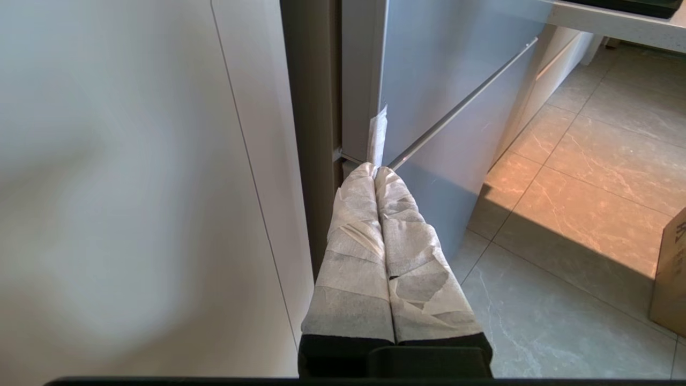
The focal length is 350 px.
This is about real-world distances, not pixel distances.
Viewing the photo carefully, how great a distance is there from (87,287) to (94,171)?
0.090 metres

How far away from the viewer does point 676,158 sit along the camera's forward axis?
5.318 ft

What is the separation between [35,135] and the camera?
0.603 ft

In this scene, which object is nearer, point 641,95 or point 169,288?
point 169,288

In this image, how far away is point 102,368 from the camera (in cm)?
28.6

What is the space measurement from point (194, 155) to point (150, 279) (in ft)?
0.368

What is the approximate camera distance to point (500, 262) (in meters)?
1.277

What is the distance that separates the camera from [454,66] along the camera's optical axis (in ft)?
1.495

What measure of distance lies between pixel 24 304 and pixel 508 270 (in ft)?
4.348

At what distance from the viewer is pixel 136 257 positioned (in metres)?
0.270

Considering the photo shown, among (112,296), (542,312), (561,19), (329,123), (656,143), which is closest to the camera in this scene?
(112,296)

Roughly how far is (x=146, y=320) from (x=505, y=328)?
3.647 ft

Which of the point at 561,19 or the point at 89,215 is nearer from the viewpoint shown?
the point at 89,215

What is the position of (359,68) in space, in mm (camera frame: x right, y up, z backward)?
(16, 121, -326)

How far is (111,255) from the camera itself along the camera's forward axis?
0.826 ft

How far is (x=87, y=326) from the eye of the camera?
260mm

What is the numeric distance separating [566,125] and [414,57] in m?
1.837

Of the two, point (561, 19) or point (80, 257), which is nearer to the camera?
point (80, 257)

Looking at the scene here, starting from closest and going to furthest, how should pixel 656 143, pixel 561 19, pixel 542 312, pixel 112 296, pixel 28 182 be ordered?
pixel 28 182
pixel 112 296
pixel 561 19
pixel 542 312
pixel 656 143

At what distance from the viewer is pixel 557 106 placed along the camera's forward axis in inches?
75.66

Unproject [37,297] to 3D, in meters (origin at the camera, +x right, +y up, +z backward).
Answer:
(-0.195, -0.064, -0.221)

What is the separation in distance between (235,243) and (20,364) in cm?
18.0

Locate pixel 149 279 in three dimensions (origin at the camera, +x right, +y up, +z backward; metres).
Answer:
(-0.162, -0.069, -0.290)
